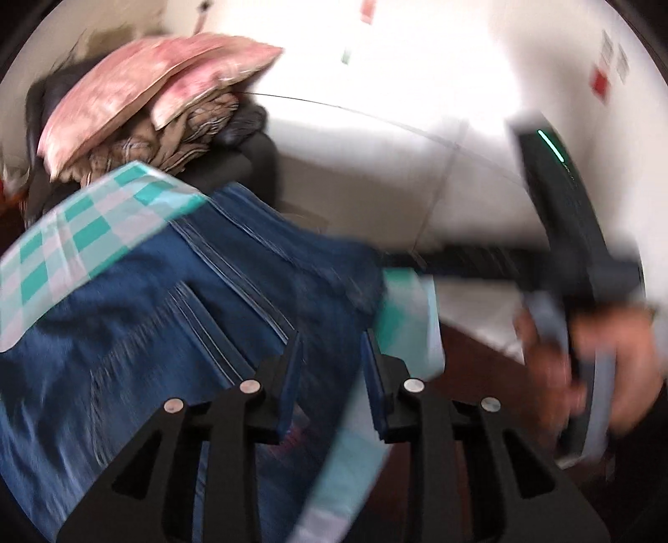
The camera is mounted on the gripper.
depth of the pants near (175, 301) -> 160mm
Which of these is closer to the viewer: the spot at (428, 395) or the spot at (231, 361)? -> the spot at (428, 395)
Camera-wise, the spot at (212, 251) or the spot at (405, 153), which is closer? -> the spot at (212, 251)
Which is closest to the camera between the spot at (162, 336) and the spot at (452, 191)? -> the spot at (162, 336)
